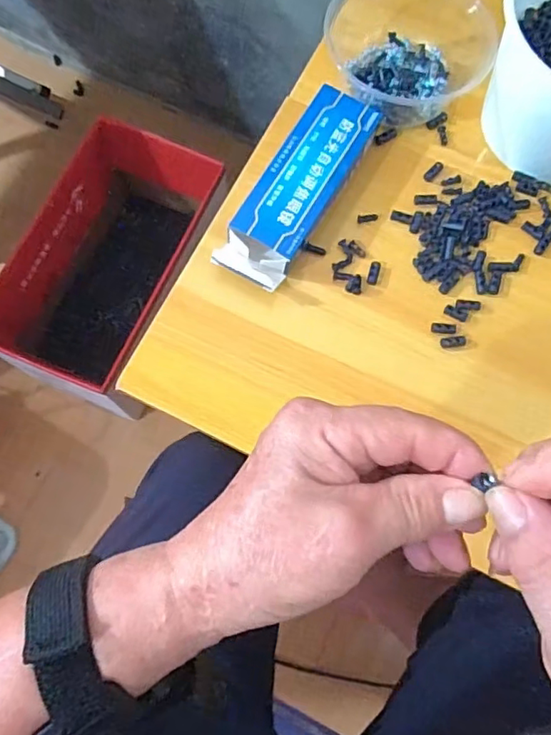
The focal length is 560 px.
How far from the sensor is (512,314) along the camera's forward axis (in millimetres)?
440

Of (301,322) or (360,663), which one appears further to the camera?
(360,663)

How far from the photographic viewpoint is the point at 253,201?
435mm

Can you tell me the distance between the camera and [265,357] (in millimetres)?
440

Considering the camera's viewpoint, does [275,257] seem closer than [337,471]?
No

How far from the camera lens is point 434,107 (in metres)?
0.480

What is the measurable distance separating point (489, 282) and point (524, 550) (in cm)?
29.8

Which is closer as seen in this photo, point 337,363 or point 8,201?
point 337,363

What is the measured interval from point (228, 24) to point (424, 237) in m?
0.600

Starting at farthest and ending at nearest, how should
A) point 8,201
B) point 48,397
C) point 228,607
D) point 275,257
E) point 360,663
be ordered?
point 8,201, point 48,397, point 360,663, point 275,257, point 228,607

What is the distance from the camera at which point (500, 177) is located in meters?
0.469

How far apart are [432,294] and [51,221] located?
61.3 centimetres

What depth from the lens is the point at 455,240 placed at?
456 mm

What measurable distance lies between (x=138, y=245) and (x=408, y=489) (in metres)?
0.867

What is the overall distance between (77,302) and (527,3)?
742mm

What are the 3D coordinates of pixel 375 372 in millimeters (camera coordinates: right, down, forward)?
(77, 4, 434)

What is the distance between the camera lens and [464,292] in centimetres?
44.6

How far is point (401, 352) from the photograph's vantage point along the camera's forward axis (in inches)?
17.16

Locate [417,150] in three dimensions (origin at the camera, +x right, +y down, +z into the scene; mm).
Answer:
(122, -185, 482)

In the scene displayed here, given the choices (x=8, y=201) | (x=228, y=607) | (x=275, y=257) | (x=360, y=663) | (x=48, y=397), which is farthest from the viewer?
(x=8, y=201)

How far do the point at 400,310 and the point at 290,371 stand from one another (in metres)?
0.099

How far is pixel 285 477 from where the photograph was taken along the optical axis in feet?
0.670

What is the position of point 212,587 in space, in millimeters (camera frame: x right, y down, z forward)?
(-23, 79, 203)
